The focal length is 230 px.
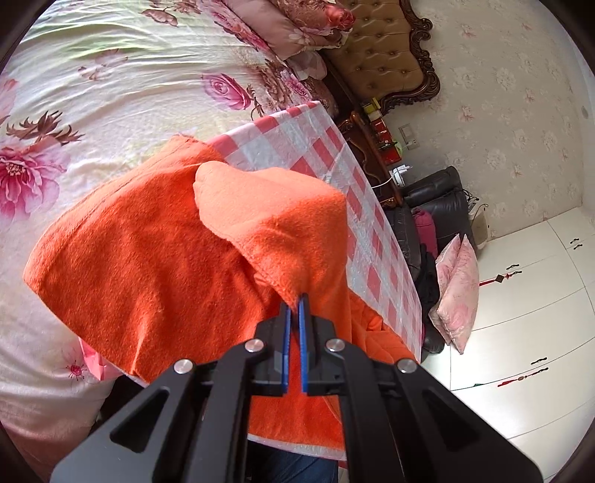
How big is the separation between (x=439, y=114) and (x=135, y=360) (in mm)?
1754

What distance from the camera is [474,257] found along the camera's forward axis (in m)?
1.118

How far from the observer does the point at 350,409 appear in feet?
0.170

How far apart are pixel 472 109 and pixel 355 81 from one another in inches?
33.07

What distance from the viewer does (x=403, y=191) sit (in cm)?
139.3

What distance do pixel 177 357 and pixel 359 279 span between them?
30.8cm

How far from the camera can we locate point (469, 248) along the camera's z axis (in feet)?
3.703

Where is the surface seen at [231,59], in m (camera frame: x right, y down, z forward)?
(-0.182, -0.521, 0.471)

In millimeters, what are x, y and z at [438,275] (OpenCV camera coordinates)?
(815, 176, 1134)

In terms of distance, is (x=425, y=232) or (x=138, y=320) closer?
(x=138, y=320)

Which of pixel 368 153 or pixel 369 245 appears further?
pixel 368 153

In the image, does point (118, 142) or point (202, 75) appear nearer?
point (118, 142)

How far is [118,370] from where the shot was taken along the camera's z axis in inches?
3.57

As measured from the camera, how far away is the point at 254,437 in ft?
0.456

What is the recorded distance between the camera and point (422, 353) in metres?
1.193

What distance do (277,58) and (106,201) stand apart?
99.5 centimetres

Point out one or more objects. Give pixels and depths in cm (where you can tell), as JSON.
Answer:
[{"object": "flowered bed", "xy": [111, 93]}, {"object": "checked table", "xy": [334, 156], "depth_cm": 44.7}]

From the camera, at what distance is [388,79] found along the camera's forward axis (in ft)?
3.456
